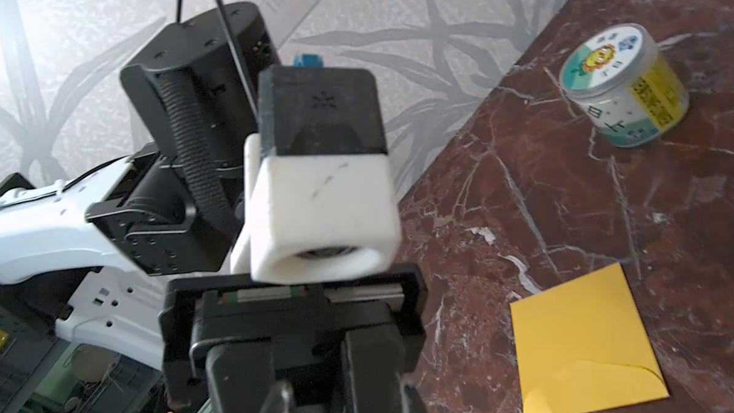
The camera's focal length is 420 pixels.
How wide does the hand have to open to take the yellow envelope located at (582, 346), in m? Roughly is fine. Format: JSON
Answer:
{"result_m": 0.11}
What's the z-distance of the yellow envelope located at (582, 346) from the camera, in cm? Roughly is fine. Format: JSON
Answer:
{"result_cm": 35}
